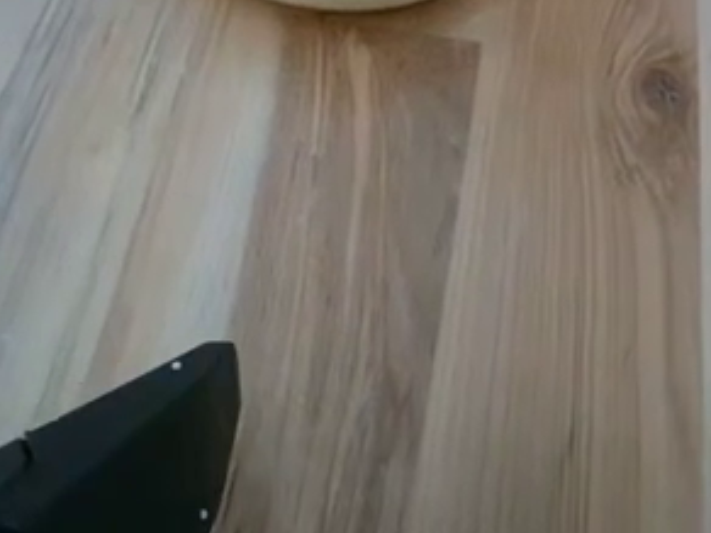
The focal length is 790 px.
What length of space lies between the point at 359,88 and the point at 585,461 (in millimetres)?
77

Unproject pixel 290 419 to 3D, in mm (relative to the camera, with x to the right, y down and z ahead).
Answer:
(-9, 23, 121)

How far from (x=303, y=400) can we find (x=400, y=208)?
0.037 metres

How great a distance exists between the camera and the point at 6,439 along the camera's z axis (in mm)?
121

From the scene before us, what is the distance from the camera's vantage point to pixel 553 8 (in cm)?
15.5

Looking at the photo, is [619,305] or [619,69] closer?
[619,305]

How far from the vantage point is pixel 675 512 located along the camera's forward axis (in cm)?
11.5

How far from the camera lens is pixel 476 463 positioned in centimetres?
11.8

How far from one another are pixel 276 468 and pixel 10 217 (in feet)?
0.204

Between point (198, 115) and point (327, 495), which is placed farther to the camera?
point (198, 115)

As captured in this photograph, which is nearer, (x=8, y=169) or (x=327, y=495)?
(x=327, y=495)

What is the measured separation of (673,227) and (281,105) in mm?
74

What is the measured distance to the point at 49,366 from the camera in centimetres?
12.5

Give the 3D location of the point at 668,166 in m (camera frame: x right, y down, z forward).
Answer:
(0.057, -0.018, 0.140)

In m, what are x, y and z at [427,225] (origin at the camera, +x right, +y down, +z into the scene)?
(0.013, -0.007, 0.135)

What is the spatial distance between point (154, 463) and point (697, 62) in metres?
0.126

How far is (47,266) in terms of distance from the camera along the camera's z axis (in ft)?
0.435

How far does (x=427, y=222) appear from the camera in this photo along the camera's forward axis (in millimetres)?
135

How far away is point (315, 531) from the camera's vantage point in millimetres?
114

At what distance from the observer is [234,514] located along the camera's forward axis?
116mm

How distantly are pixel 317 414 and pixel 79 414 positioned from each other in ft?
0.149
